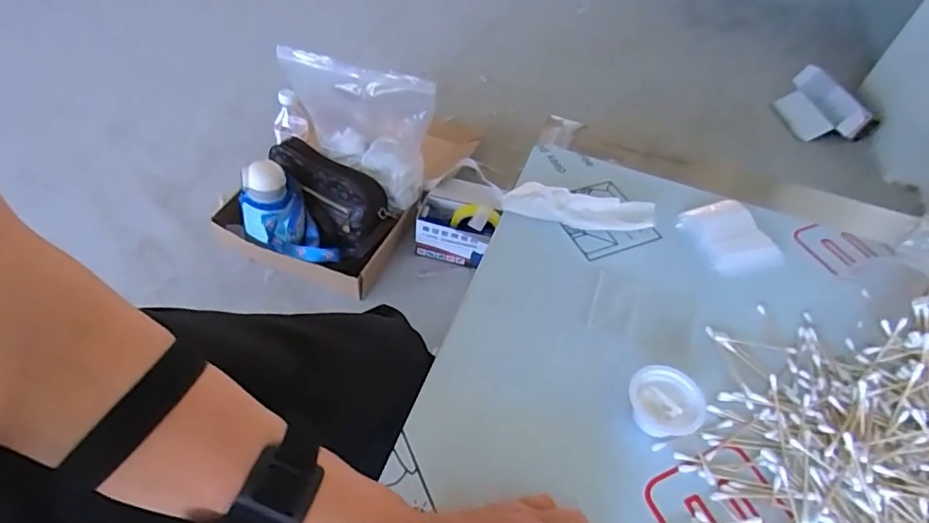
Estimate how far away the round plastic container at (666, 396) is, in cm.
40.9
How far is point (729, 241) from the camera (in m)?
0.541
